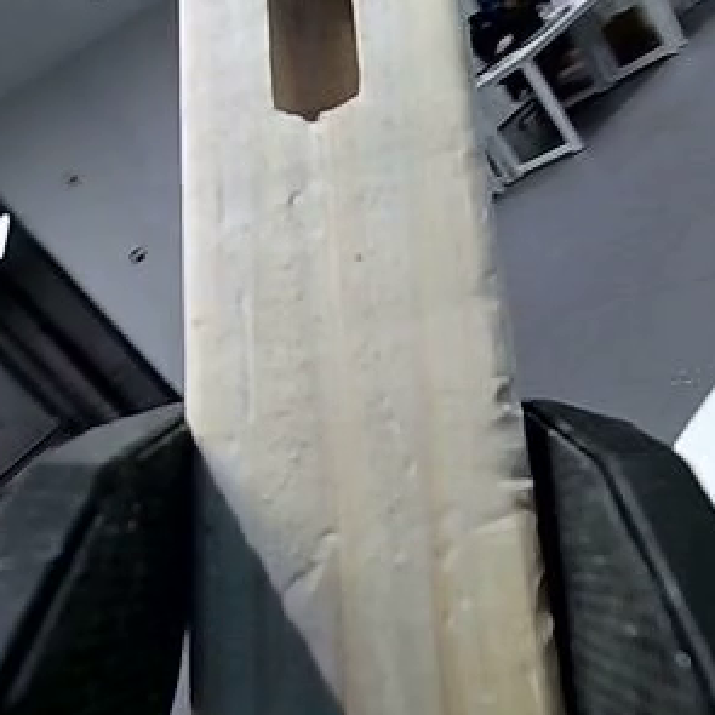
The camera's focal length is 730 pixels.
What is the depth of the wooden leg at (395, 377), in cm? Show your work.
Physical span ≈ 3.8 cm
Edge pixels: (186, 380), (510, 376)
Span in the image = √((510 − 186)² + (380 − 376)²) = 324 px
Distance from the camera = focal length × physical span / span in the image = 730 × 3.8 / 324 = 8.6 cm
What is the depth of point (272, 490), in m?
0.081
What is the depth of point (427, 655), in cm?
7.5
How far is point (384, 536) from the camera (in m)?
0.078
